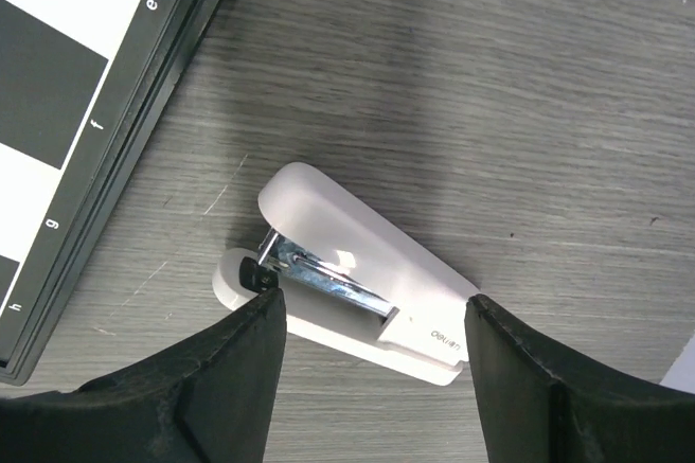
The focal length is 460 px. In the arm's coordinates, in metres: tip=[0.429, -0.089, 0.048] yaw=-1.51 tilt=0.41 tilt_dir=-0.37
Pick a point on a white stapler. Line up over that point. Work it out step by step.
White stapler: pixel (374, 294)
Going straight down, the gripper lands at: (371, 290)
Offset right in the picture ≈ 0.002 m
Offset up in the picture ≈ -0.004 m
Picture right, in the arm's axes = (cos(yaw), sin(yaw)) = (cos(-1.51), sin(-1.51)) = (0.061, -0.998)
Picture up, in the arm's axes = (-sin(yaw), cos(yaw)) = (0.998, 0.061)
Move = offset right * picture right + offset up * picture up = 0.002 * (0.061, -0.998) + (-0.004) * (0.998, 0.061) = (-0.004, -0.002) m
Target = tip + move = (0.429, -0.089) + (-0.004, -0.002) = (0.425, -0.091) m
Length of the move = sqrt((-0.004)^2 + (-0.002)^2) = 0.004 m
Lined up before moving (within 0.02 m)? 0.004 < 0.02, so yes
